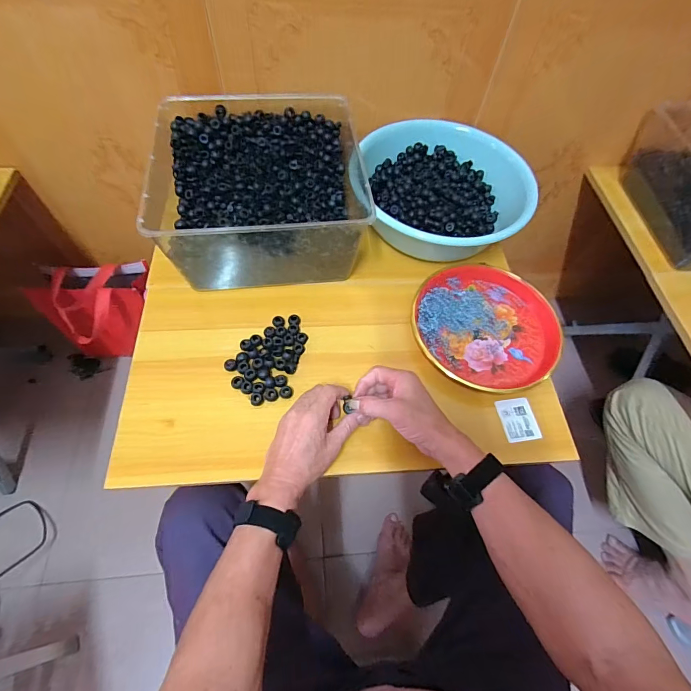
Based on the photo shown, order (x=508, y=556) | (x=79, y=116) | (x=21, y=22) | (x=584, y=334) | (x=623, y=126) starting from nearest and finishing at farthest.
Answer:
(x=508, y=556) → (x=21, y=22) → (x=79, y=116) → (x=623, y=126) → (x=584, y=334)

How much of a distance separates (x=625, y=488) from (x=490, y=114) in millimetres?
742

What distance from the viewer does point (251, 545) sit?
36.3 centimetres

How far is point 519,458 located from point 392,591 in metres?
0.380

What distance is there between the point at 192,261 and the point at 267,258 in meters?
0.101

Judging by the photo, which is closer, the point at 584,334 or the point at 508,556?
the point at 508,556

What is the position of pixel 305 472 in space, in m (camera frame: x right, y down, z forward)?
(-0.045, 0.142, 0.427)

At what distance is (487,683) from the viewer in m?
0.484

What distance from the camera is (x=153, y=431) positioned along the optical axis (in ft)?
1.576

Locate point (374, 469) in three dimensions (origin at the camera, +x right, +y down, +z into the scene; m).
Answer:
(0.037, 0.159, 0.490)

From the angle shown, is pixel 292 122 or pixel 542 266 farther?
pixel 542 266

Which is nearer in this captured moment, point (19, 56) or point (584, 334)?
point (19, 56)

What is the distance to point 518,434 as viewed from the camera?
0.514 m

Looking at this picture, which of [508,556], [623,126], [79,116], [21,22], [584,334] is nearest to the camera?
[508,556]

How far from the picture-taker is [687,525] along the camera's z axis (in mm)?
682

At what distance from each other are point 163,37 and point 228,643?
708 millimetres

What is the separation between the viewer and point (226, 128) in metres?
0.581

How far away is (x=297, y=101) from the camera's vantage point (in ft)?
1.978

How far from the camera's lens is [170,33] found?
518mm

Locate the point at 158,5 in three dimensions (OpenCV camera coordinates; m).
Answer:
(-0.240, -0.435, 0.489)

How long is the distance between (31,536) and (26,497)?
0.094m

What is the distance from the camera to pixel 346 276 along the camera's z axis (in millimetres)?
599

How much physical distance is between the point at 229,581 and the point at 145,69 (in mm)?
674
